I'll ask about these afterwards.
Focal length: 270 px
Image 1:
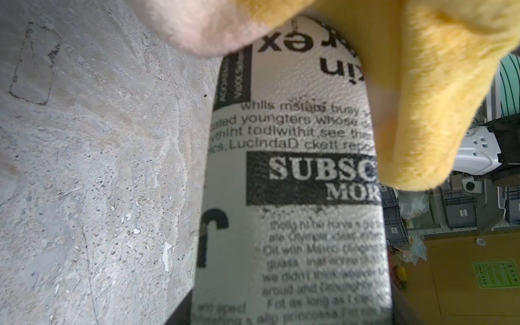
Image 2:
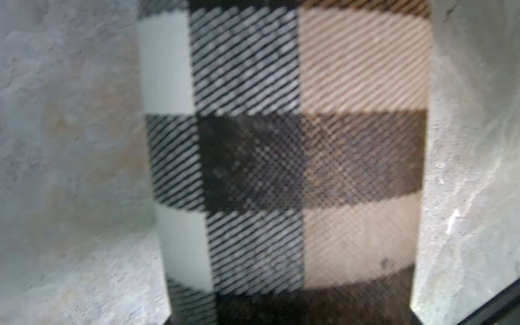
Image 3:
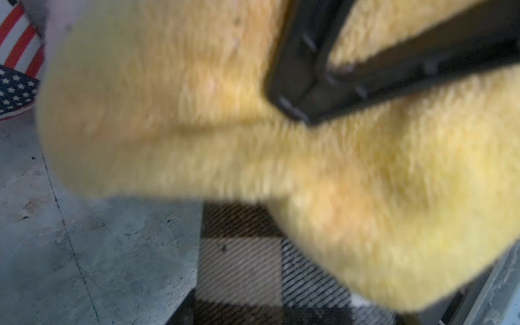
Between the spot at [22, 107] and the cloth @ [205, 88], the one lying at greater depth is the spot at [22, 107].
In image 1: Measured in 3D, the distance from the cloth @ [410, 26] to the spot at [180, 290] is 25 cm.
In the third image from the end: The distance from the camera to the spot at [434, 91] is 8 cm.
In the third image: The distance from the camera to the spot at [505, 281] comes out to 21 cm.
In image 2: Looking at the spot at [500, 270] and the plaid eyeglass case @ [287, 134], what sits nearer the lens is the plaid eyeglass case @ [287, 134].
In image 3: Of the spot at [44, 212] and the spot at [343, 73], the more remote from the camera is the spot at [44, 212].
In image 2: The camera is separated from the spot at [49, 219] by 17 cm.
